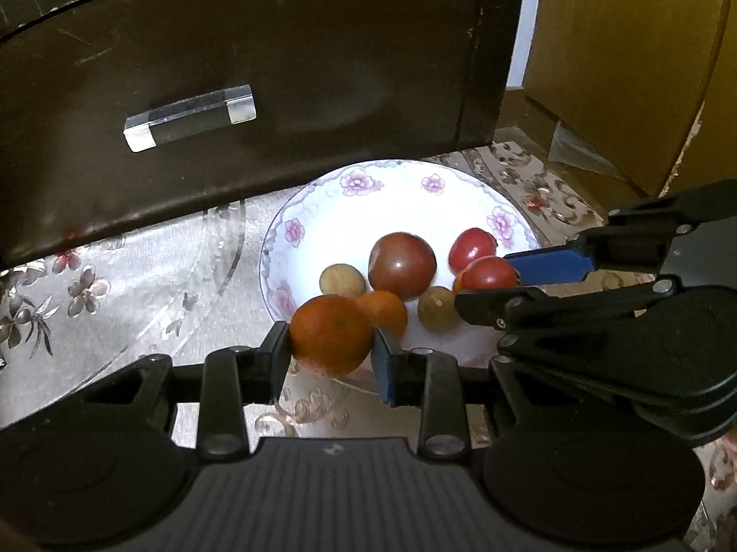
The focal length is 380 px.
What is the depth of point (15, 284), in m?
0.252
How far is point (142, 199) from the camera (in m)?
0.277
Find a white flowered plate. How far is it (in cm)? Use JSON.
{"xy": [333, 222], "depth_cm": 27.9}
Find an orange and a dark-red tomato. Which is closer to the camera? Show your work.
Orange: pixel (330, 332), depth ~ 13.7 cm
Dark-red tomato: pixel (475, 242), depth ~ 23.2 cm
Comparison: 13.7 < 23.2
Closer to the camera: orange
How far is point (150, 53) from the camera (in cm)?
19.9
